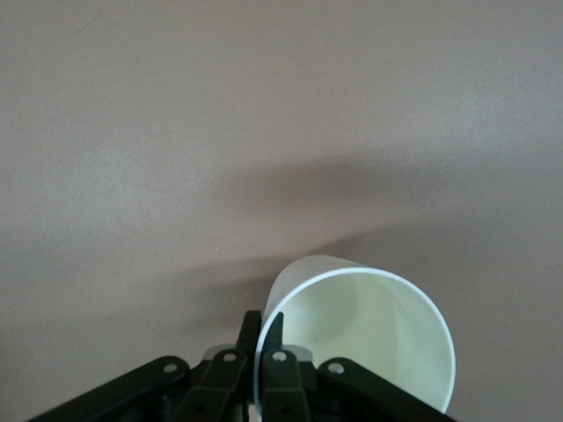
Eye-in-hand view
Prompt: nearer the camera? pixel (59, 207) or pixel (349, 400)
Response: Pixel (349, 400)

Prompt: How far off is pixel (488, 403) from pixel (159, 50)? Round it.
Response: 33 cm

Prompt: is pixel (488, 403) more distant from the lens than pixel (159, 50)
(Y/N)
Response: Y

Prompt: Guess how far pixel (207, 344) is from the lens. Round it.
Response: 23 cm

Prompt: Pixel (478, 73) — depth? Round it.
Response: 23 cm

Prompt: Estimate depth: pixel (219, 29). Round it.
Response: 21 cm

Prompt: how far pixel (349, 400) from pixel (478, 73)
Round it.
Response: 23 cm

